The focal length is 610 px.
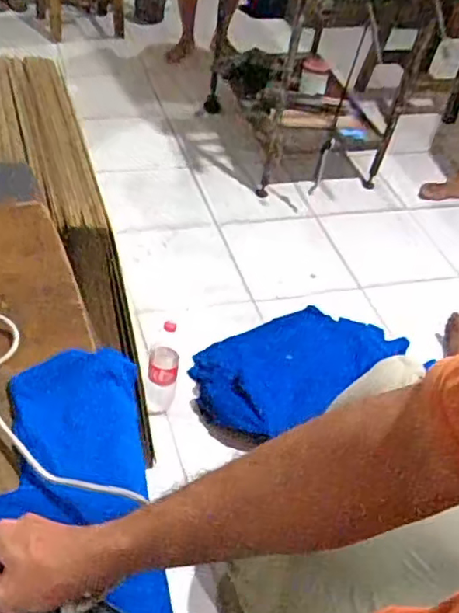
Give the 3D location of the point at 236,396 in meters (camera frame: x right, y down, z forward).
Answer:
(0.019, 0.260, 1.737)

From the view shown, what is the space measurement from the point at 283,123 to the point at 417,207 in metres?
0.643

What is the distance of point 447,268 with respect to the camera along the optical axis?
2384mm

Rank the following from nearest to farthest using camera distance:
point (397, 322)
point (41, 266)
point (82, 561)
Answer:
1. point (82, 561)
2. point (41, 266)
3. point (397, 322)

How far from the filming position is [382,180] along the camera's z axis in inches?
106.97

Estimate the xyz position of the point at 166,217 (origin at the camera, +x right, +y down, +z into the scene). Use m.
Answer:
(-0.292, -0.400, 2.814)

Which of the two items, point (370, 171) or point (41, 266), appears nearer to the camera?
point (41, 266)

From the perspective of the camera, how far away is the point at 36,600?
1.326 feet

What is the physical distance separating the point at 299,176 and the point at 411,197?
0.508 m

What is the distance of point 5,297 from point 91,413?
0.213m

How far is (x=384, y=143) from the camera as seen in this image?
2.681 m

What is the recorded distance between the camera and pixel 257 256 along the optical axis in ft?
7.166

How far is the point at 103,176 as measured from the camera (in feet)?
8.481

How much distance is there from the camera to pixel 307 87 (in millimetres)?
2796

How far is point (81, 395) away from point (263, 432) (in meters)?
1.036

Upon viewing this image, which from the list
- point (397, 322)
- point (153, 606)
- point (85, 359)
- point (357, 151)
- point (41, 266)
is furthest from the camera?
point (357, 151)

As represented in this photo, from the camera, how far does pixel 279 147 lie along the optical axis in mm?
2726

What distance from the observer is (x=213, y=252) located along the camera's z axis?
6.999 ft

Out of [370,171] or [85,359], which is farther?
[370,171]

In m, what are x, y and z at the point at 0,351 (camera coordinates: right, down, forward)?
(-0.286, 0.056, 0.731)

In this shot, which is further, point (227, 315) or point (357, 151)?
point (357, 151)

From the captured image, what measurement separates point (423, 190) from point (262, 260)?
937 mm

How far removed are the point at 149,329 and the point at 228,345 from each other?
269 millimetres
